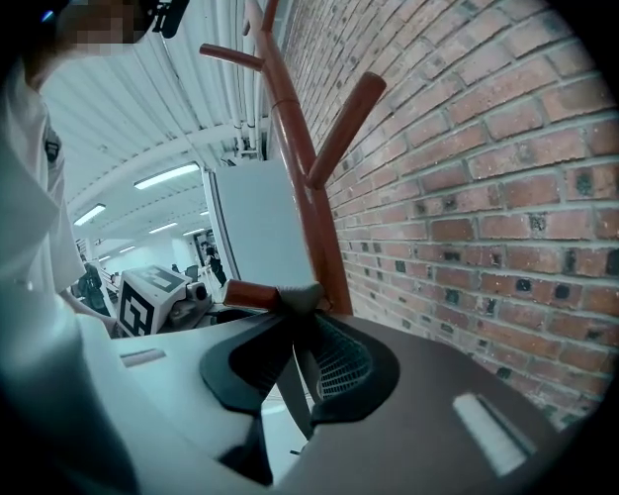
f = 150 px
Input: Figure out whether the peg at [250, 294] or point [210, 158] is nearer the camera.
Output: peg at [250, 294]
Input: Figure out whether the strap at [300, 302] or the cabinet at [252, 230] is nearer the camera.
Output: strap
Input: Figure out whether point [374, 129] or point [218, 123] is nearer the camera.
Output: point [374, 129]
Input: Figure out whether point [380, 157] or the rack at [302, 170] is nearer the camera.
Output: rack at [302, 170]
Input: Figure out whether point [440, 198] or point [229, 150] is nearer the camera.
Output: point [440, 198]
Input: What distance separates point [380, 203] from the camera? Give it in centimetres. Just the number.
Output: 45.3
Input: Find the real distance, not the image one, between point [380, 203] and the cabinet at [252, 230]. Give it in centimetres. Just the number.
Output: 54.2
